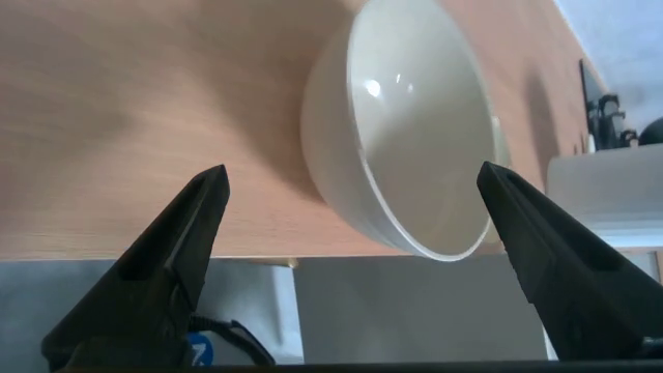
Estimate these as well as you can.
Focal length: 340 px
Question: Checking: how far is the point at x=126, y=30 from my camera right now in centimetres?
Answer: I'd estimate 14.0 cm.

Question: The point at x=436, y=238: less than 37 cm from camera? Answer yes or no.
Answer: yes

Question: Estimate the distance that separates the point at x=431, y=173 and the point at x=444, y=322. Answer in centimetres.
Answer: Roughly 48.4 cm.

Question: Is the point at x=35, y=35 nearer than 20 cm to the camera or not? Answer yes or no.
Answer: yes

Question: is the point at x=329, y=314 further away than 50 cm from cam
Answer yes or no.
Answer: yes

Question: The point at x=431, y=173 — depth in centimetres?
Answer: Around 23.4 cm.

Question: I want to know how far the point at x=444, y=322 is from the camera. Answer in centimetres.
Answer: I'd estimate 61.8 cm.

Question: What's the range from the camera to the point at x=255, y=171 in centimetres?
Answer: It's about 17.4 cm away.

